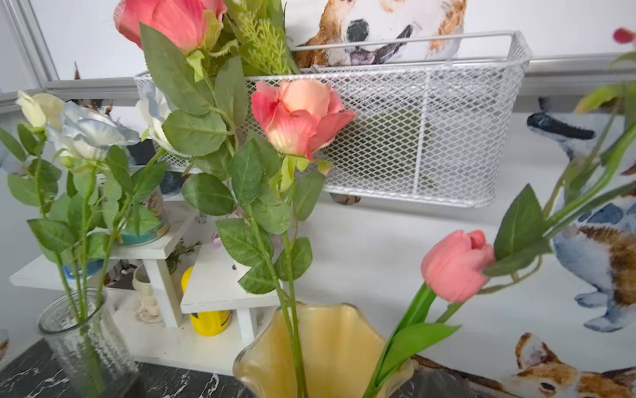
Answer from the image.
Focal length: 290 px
What's the depth of the surface at (596, 336) in this frame? (in meters)
Answer: 0.412 m.
What's the depth of the surface at (294, 387) in this frame? (in meters)
Answer: 0.282 m.
What's the depth of the surface at (354, 41) in this frame? (in meters)
Answer: 0.377 m.
What's the depth of the surface at (538, 31) in this frame? (in meters)
Answer: 0.324 m.
What's the depth of the surface at (466, 154) in this frame? (in meters)
Answer: 0.257 m.
